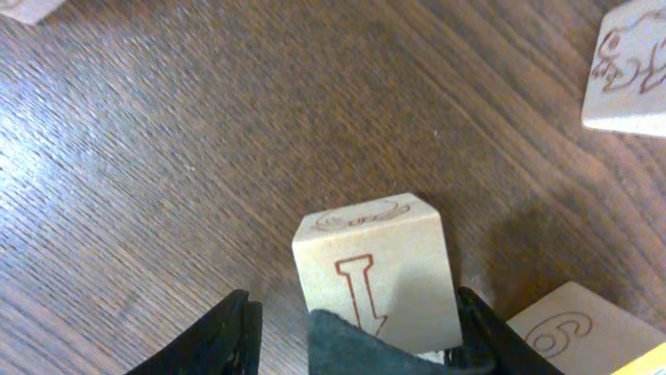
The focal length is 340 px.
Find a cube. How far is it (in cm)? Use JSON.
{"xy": [368, 245], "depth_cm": 7.1}
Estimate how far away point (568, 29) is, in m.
0.093
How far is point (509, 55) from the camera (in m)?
0.094
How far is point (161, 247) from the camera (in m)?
0.102
